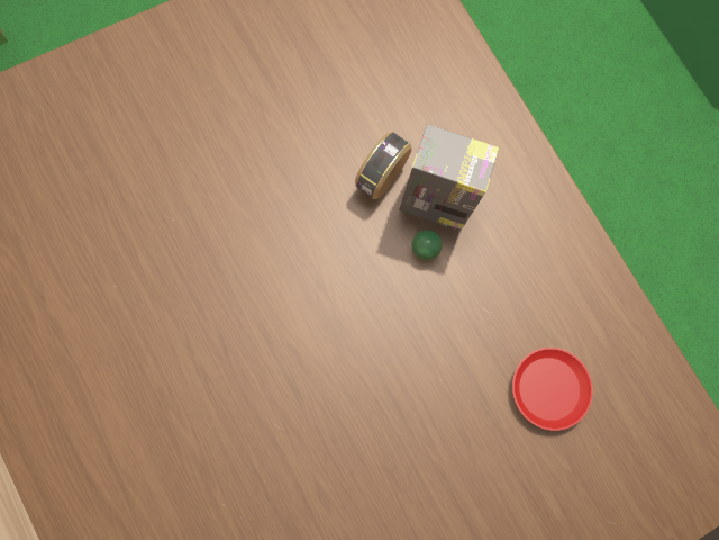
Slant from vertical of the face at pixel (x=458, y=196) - 0°
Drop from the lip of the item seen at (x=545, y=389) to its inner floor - 0.5 in
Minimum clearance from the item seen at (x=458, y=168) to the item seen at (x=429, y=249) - 0.8 in
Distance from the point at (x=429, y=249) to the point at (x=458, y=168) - 5.4 in
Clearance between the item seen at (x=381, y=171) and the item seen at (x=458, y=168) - 0.5 in
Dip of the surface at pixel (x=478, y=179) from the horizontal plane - 0°
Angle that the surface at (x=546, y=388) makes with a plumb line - 90°
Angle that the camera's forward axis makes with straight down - 13°
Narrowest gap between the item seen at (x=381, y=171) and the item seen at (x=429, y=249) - 2.7 in
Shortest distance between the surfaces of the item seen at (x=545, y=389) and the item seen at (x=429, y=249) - 6.7 in
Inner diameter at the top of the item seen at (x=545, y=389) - 3.9 in
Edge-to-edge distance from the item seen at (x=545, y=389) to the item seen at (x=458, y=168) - 7.2 in
